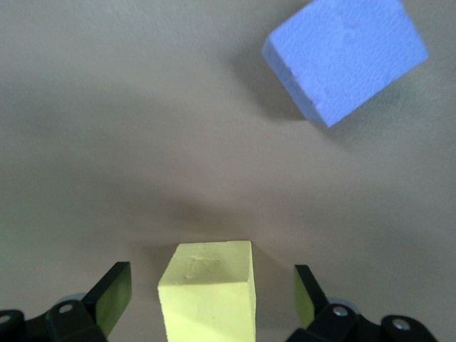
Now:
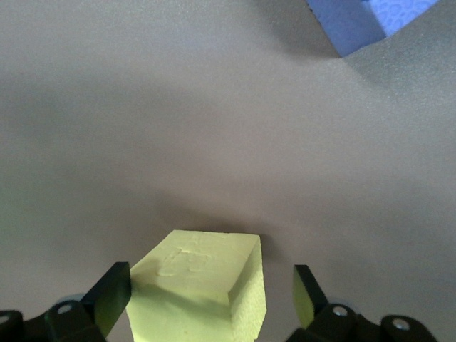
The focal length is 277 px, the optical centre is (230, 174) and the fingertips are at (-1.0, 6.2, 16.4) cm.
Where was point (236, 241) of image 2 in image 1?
[235, 247]
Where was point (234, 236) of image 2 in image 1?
[232, 243]
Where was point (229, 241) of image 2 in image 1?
[230, 247]
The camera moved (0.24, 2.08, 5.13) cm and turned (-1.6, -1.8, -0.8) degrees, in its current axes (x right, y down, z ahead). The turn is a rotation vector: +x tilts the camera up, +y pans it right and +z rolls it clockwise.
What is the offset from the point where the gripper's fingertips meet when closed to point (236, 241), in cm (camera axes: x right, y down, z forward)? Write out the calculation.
In image 1: (235, 247)
Lens distortion: small
Without the rotation = (235, 247) rotated by (1.6, 1.8, 0.8) degrees = (243, 239)
Disparity in x = 243 - 236 = 7 px, too small to triangulate
Estimated depth: about 17.3 cm
Right of the camera = (x - centre x) * depth / focal length = (236 - 230) * 17.3 / 277 = 0.4 cm
Down from the camera = (y - centre y) * depth / focal length = (241 - 174) * 17.3 / 277 = 4.2 cm
From the fingertips = (right, down, depth) - fingertips = (0.4, 4.2, 17.3) - (-1.0, 6.2, 16.4) = (1.4, -2.0, 0.9) cm
Between the fingers? no
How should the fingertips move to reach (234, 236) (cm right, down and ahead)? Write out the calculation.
In image 1: (232, 243)
Lens distortion: too large to triangulate
Estimated depth: about 17.9 cm
Right of the camera = (x - centre x) * depth / focal length = (234 - 230) * 17.9 / 277 = 0.3 cm
Down from the camera = (y - centre y) * depth / focal length = (236 - 174) * 17.9 / 277 = 4.0 cm
From the fingertips = (right, down, depth) - fingertips = (0.3, 4.0, 17.9) - (-1.0, 6.2, 16.4) = (1.3, -2.2, 1.5) cm
Between the fingers? no
